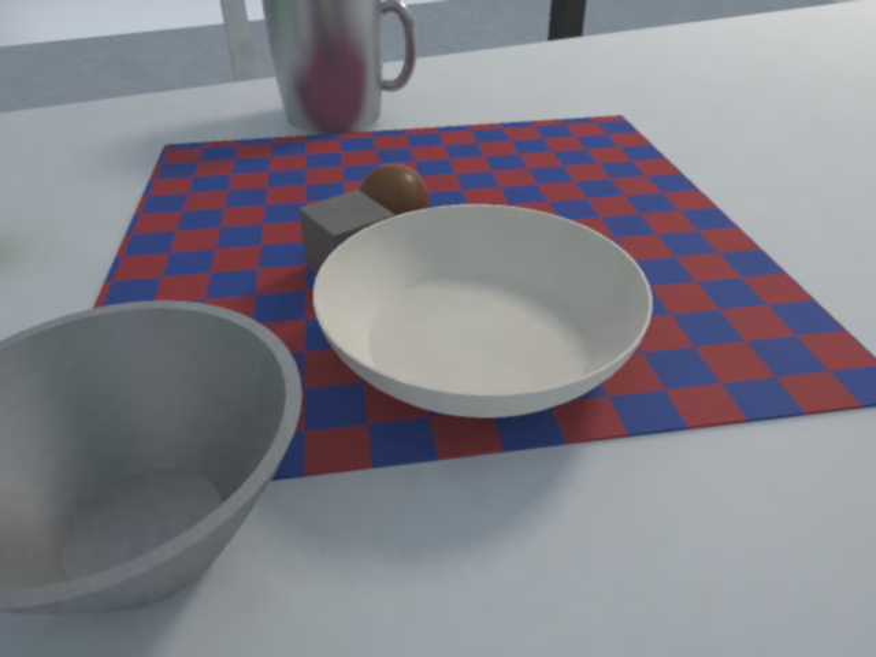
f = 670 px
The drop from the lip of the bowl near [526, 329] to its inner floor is 3 cm.
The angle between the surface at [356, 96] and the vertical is 6 degrees.
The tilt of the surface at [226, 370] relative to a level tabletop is 61 degrees.
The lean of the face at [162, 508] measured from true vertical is 90 degrees.
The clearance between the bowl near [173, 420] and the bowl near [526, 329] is 3 cm.
